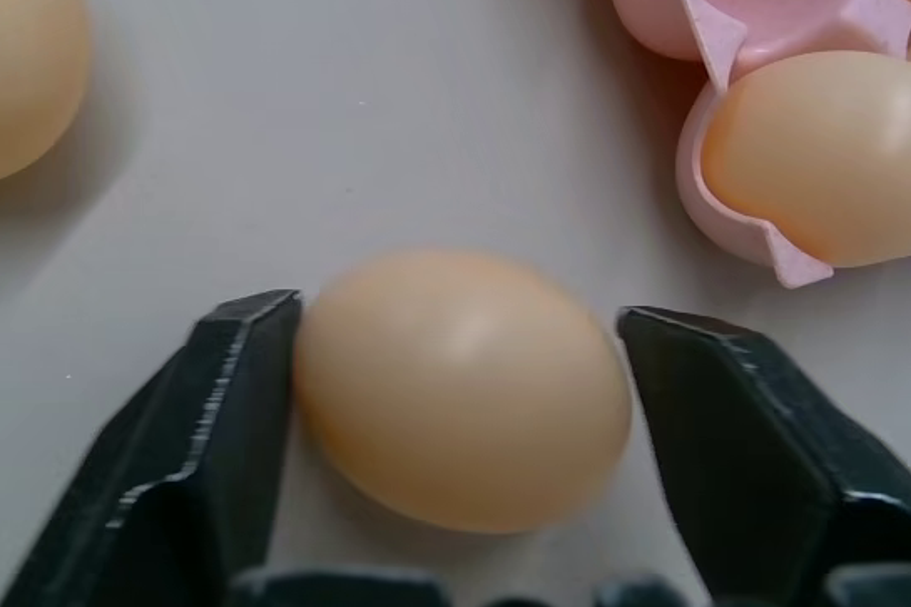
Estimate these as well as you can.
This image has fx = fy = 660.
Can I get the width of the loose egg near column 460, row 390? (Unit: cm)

About 4.6 cm

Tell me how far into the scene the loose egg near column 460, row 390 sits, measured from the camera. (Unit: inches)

About 3.1 in

